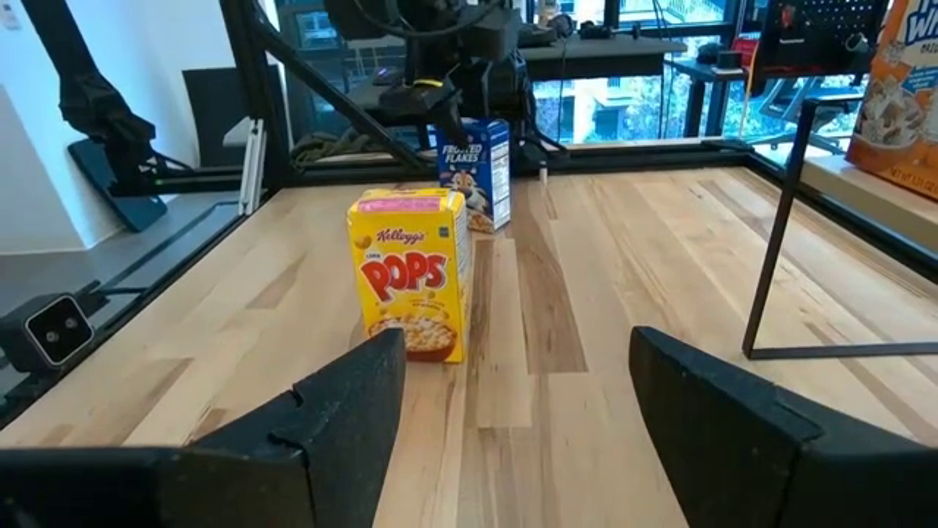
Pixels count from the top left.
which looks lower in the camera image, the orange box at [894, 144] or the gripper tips The gripper tips
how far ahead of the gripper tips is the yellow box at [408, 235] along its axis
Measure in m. 0.207
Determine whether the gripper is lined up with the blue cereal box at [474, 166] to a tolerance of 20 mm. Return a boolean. False
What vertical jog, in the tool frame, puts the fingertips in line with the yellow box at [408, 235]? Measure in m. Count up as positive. -0.037
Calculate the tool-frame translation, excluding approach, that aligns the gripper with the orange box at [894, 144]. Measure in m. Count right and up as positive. [0.190, 0.030]
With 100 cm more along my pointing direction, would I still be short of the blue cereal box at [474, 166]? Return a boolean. False
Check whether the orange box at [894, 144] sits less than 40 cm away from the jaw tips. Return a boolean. True
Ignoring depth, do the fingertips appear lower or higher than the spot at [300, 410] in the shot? Higher
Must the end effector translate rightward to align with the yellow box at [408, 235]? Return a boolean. False
